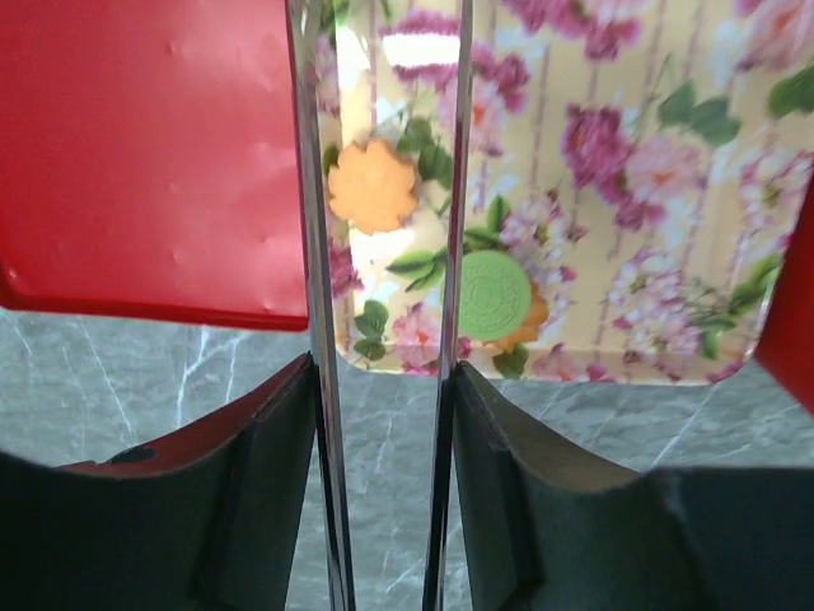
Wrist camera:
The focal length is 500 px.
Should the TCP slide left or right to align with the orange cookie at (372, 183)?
Left.

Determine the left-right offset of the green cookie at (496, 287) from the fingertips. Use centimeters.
4.9 centimeters to the right, approximately.

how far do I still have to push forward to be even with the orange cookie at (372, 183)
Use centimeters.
That'd be 10.8 centimeters.

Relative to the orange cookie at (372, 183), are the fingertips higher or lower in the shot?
The fingertips are lower in the shot.

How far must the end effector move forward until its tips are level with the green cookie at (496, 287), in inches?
Something like 3.2 inches.

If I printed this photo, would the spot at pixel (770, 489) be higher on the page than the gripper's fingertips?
No.

